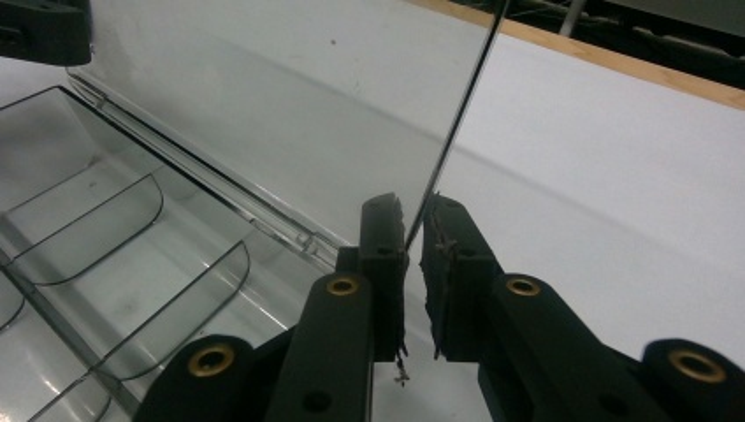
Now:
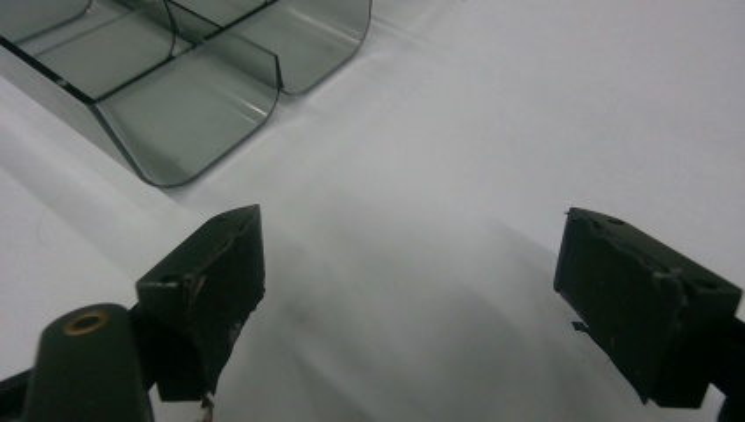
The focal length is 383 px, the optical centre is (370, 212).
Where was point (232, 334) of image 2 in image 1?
on the gripper
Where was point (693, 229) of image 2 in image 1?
out of view
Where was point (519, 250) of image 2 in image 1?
out of view
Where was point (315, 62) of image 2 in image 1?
hidden
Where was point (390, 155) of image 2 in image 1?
out of view
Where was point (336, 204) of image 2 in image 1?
out of view
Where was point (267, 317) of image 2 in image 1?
out of view
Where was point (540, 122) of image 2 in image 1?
out of view
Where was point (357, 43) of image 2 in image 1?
hidden
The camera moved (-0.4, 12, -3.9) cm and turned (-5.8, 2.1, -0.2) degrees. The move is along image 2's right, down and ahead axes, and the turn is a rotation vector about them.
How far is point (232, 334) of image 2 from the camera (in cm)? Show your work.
Same point in image 1: it moves with the camera, so can't triangulate
Depth by eye ≈ 7.8 cm
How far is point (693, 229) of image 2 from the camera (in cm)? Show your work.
Same point in image 1: out of view, so can't triangulate
Depth by eye ≈ 13.8 cm
